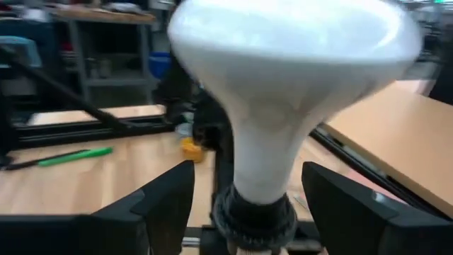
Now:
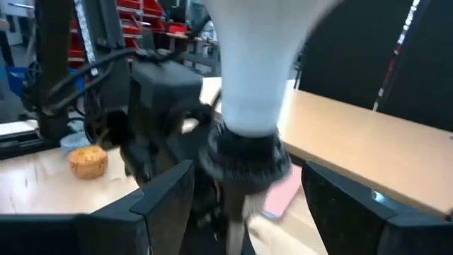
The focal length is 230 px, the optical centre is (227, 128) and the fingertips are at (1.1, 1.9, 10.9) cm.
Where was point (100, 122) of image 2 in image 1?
[201, 132]
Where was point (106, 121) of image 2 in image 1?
[205, 133]
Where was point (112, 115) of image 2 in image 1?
[209, 130]
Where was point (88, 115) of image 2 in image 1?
[195, 123]
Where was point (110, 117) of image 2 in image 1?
[207, 132]
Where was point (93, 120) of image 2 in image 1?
[197, 129]
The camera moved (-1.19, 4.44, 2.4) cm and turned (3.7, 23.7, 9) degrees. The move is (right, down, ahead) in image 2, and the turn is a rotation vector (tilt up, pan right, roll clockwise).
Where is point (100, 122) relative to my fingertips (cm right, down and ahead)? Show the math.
Same point in image 1: (201, 132)
Lens distortion: small
With the camera's turn undone = (201, 132) rotated by (-3.7, -23.7, -9) degrees = (96, 162)
Disparity in y = 162 - 122 = 40 px
Pixels from centre = 162 - 128 = 34 px
Depth = (focal length * move down - pixels from centre * move ahead) / disparity = (230 * 4.44 - 34 * 2.4) / 40 = (1021.2 - 81.6) / 40 = 939.6 / 40 = 23.5 cm
Right of the camera = (x - centre x) * depth / focal length = (100 - 227) * 23.5 / 230 = -13.0 cm
Down from the camera = (y - centre y) * depth / focal length = (122 - 128) * 23.5 / 230 = -0.6 cm
Offset = (right, down, depth) - fingertips = (-13.0, -0.6, 23.5) - (1.1, 1.9, 10.9) = (-14.1, -2.5, 12.6) cm
Between the fingers? no
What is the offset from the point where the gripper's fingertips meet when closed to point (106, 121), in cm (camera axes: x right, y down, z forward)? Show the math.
Same point in image 1: (205, 133)
Lens distortion: small
With the camera's turn undone = (205, 133) rotated by (-3.7, -23.7, -9) degrees = (101, 162)
Disparity in y = 162 - 121 = 41 px
Pixels from centre = 162 - 128 = 34 px
Depth = (focal length * move down - pixels from centre * move ahead) / disparity = (230 * 4.44 - 34 * 2.4) / 41 = (1021.2 - 81.6) / 41 = 939.6 / 41 = 22.9 cm
Right of the camera = (x - centre x) * depth / focal length = (106 - 227) * 22.9 / 230 = -12.0 cm
Down from the camera = (y - centre y) * depth / focal length = (121 - 128) * 22.9 / 230 = -0.7 cm
Offset = (right, down, depth) - fingertips = (-12.0, -0.7, 22.9) - (1.1, 1.9, 10.9) = (-13.1, -2.6, 12.0) cm
Between the fingers? no
